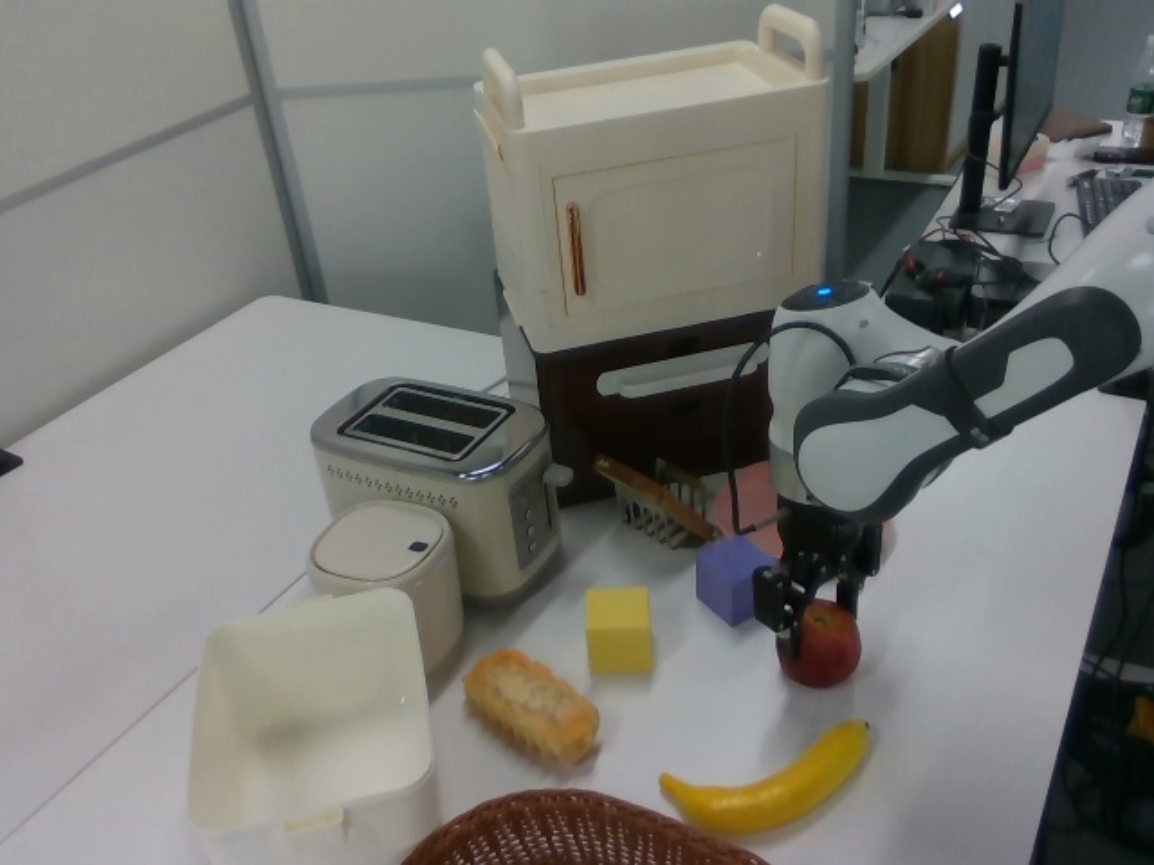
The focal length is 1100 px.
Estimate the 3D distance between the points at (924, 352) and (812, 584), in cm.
25.5
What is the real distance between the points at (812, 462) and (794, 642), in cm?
28.5
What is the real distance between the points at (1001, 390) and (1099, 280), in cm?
8.6
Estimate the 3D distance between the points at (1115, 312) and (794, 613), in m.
0.435
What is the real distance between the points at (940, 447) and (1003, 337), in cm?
8.6
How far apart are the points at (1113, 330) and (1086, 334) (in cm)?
1.4
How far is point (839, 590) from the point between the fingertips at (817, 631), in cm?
4.5
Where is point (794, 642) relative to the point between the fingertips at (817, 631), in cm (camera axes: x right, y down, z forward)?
-3.0, 0.3, -3.7
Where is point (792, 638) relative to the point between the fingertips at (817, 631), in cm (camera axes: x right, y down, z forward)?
-3.1, 0.0, -3.6
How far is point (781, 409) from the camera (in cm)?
90.2
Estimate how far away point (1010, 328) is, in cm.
67.5
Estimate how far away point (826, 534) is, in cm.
94.3
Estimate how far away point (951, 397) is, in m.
0.709
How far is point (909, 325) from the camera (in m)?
0.846
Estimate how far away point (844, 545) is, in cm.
95.2
